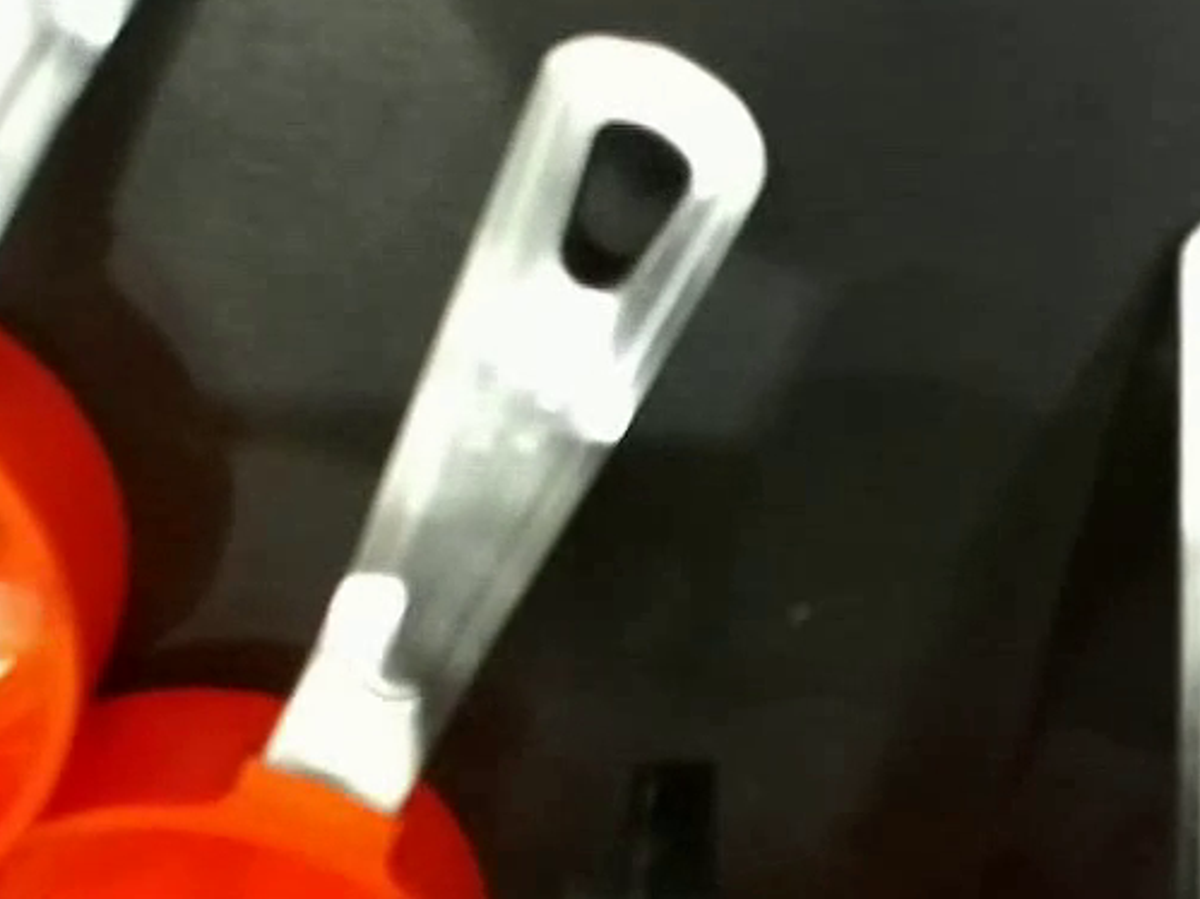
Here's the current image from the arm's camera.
### If I flick the red measuring cup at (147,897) sideways toward whichever left-or-right border of the image is farthest, does it go right or left?
right

### Looking through the camera, which side of the slim silver handle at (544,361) does the red measuring cup sit on, right or left?
left

### Trimming the image upward from its lower edge, which of the red measuring cup or the slim silver handle is the first to be trimmed off?
the red measuring cup

